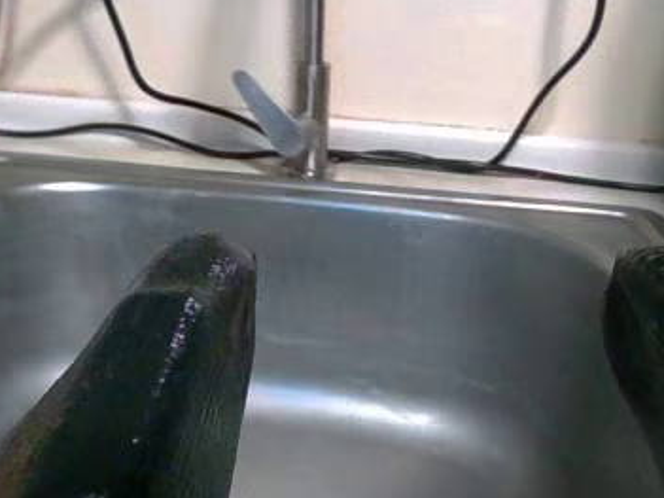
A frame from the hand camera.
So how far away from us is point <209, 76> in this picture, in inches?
24.5
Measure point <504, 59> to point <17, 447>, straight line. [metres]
0.565
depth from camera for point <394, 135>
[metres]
0.610
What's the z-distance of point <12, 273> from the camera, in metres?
0.548
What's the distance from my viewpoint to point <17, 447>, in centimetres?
6.3
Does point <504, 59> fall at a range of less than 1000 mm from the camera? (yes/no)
Yes.
